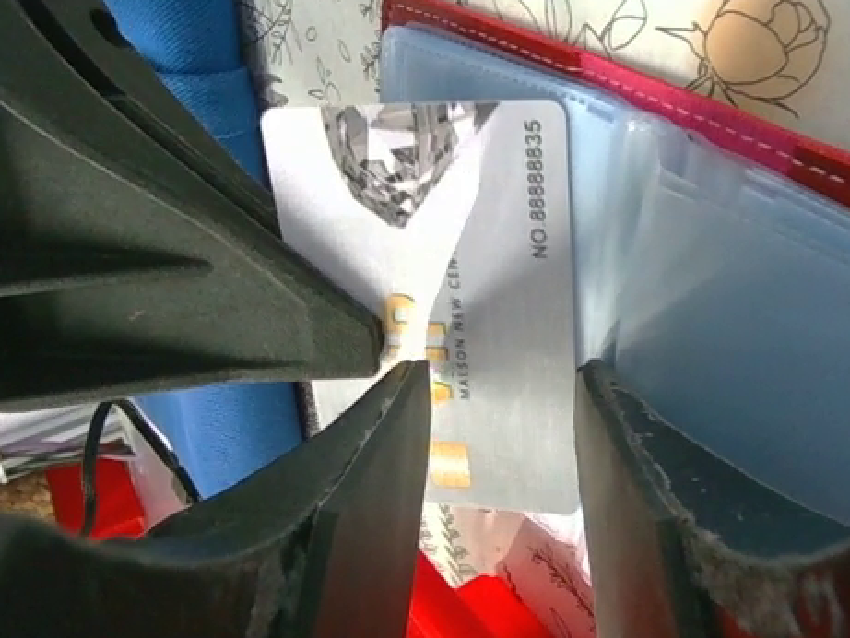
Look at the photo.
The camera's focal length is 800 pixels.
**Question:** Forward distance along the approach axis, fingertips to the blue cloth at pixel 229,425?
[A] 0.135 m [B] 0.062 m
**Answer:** B

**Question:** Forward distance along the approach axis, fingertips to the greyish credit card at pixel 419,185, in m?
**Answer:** 0.020 m

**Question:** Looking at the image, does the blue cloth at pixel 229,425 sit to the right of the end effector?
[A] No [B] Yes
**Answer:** A

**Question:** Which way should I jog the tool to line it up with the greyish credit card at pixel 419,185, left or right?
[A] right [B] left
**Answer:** B

